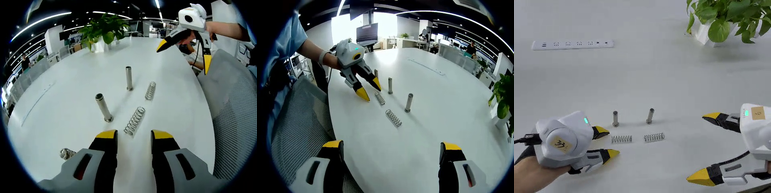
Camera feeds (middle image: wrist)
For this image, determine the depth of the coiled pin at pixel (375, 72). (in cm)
Roughly 30.6 cm from the viewpoint.
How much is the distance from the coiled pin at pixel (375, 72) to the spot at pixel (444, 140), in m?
Approximately 0.317 m.
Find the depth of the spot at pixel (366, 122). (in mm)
That's 213 mm.
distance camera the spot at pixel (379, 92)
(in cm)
30.0 cm, roughly.
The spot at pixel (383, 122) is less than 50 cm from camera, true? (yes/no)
yes
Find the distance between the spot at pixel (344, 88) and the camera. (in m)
That's 0.321 m.
